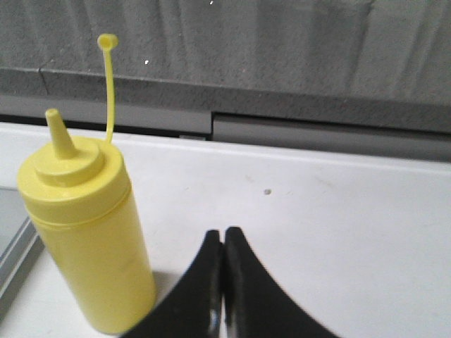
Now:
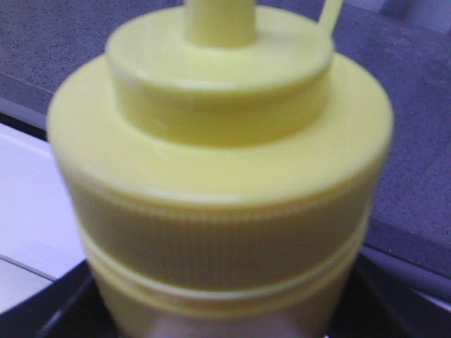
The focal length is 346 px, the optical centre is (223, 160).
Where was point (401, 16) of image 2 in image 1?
out of view
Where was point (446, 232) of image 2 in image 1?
[296, 84]
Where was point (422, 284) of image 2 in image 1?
[305, 142]
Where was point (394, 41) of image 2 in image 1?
out of view
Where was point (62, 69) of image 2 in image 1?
out of view
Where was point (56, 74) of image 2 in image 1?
out of view
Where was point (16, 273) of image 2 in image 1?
out of view
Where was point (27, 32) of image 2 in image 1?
out of view
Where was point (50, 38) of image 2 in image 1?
out of view
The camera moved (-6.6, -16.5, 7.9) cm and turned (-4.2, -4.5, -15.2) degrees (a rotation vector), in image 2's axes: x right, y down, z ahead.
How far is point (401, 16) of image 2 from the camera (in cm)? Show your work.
In image 1: out of view, so can't triangulate
Estimated depth ≈ 76.4 cm
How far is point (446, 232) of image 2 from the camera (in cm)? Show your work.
In image 1: (296, 84)
Lens distortion: small
Corrected for the turn = (296, 84) rotated by (4.2, 4.5, 15.2) degrees = (348, 82)
Parallax in y = 82 - 232 = -150 px
Pixels from centre = 82 - 160 = -78 px
Depth = (focal length · move down - pixels from centre · move ahead) / parallax = (346 · (-16.5) - (-78) · 7.9) / (-150) = (-5709 - (-616.2)) / (-150) = -5092.8 / (-150) = 34.0 cm
